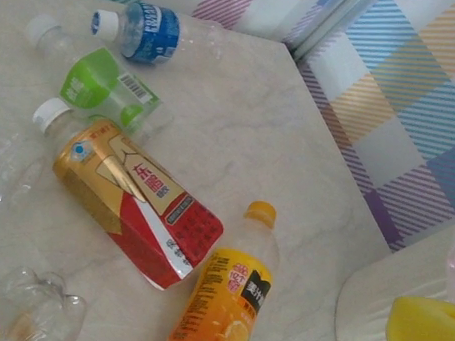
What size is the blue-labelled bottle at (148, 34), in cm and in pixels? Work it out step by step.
Real span ≈ 16.3 cm
Opposite edges: (92, 20), (221, 52)
Span in the image = sqrt((221 - 92)^2 + (52 - 20)^2) = 133 px
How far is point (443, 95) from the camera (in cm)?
56.2
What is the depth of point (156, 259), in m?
0.302
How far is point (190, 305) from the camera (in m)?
0.310
